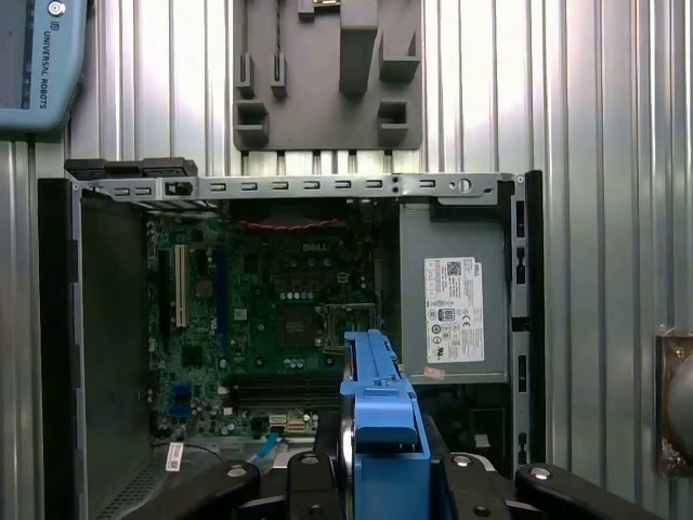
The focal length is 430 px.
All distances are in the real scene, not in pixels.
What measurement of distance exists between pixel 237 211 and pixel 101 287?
0.485ft

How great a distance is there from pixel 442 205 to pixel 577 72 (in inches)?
12.41

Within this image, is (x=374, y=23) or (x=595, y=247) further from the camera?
(x=595, y=247)

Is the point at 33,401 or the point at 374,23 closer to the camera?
the point at 374,23

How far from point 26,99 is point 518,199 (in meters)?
0.49

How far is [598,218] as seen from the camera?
0.48 m

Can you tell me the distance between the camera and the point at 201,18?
0.47m

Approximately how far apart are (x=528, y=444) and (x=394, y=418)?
0.24 meters

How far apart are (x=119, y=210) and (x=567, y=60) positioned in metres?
0.51

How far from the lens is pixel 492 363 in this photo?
0.32 meters

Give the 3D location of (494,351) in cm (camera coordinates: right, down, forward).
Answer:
(11.0, 6.4, 31.7)

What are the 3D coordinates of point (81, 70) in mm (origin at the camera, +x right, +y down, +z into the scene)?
(-282, -207, 450)

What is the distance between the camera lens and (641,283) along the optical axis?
48.1cm

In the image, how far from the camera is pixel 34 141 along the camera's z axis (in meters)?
0.47

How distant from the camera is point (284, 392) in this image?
45.5 cm

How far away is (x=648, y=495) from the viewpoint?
48.1 cm

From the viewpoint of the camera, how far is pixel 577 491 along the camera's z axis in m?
0.10

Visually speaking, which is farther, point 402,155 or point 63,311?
point 402,155

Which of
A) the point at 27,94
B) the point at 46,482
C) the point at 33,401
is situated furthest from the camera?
the point at 33,401

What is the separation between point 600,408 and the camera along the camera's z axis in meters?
0.48

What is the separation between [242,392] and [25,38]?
43.2 cm

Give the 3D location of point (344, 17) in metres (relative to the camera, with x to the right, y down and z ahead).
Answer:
(-0.001, -0.192, 0.330)

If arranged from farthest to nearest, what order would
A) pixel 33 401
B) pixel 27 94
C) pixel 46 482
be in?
pixel 33 401, pixel 27 94, pixel 46 482
